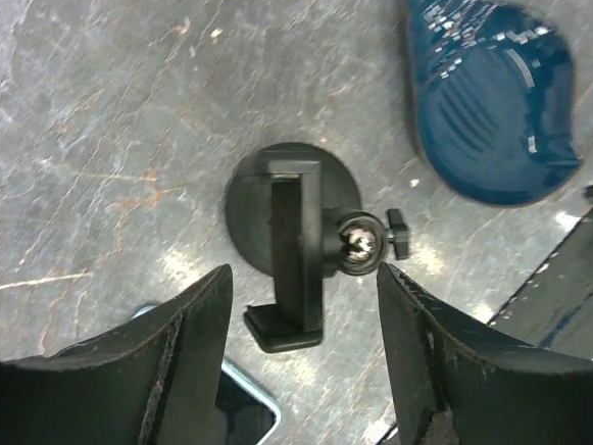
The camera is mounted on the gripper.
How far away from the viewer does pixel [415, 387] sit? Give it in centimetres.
About 9.3 centimetres
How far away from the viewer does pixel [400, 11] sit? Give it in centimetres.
About 32.8 centimetres
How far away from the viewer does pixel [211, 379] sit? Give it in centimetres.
About 11.3 centimetres
